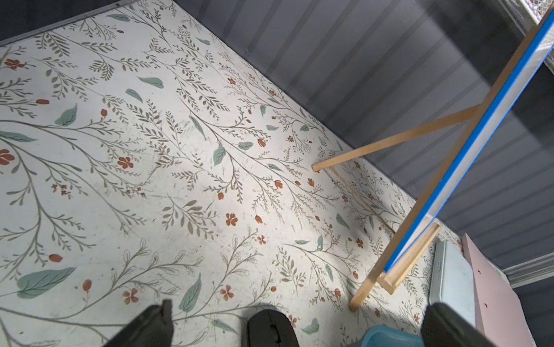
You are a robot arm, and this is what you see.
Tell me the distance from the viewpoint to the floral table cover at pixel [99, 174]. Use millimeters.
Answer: Somewhere near 274 mm.
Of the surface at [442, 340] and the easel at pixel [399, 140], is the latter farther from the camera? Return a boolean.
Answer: true
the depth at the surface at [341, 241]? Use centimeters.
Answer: 42.4 cm.
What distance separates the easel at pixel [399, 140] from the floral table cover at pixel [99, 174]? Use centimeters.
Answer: I'd say 37.0 cm.
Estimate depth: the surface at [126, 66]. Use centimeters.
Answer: It's about 36.4 cm away.
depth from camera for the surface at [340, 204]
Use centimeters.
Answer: About 47.5 cm from the camera.
